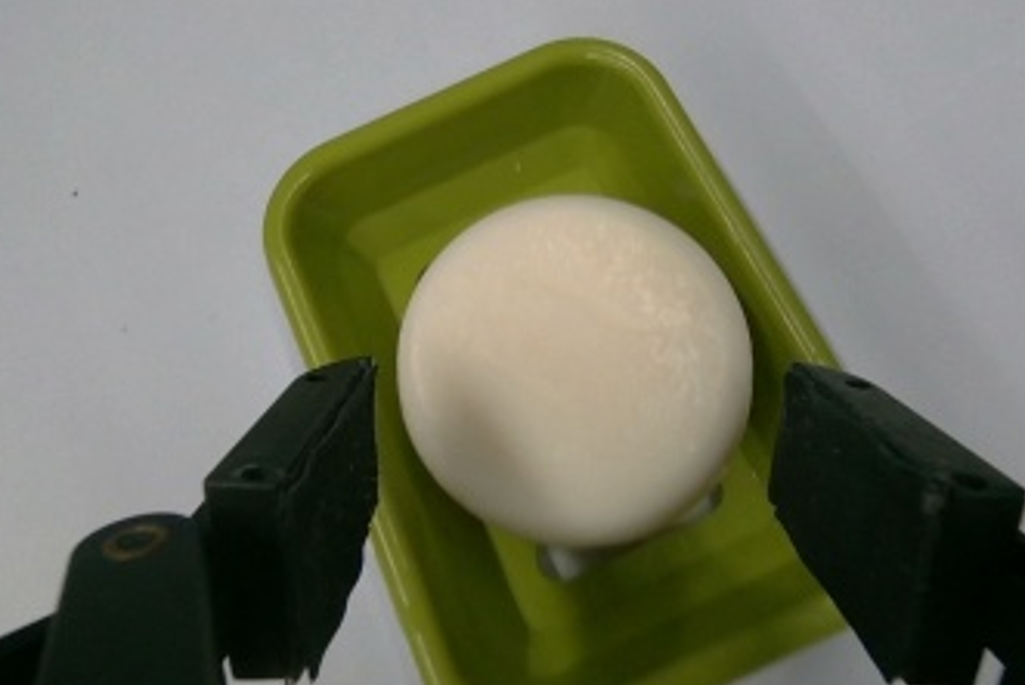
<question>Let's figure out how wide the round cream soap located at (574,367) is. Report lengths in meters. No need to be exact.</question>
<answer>Around 0.06 m across.</answer>
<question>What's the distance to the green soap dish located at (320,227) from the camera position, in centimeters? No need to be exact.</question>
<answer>Approximately 15 cm.</answer>
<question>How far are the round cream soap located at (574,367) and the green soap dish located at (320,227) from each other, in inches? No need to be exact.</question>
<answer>That's roughly 3 in.</answer>
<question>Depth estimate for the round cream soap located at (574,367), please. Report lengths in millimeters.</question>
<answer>Depth: 113 mm.</answer>
